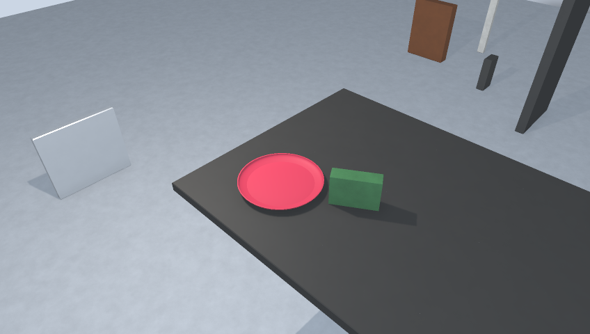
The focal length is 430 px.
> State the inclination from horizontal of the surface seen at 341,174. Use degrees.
0
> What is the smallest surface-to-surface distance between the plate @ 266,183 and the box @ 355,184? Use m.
0.023
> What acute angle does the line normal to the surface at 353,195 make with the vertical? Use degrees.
90
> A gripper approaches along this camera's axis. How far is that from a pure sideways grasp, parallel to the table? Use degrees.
39
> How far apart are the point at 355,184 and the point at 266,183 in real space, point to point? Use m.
0.256
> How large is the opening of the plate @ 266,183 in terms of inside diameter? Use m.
0.231
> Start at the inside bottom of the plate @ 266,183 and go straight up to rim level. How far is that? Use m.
0.013
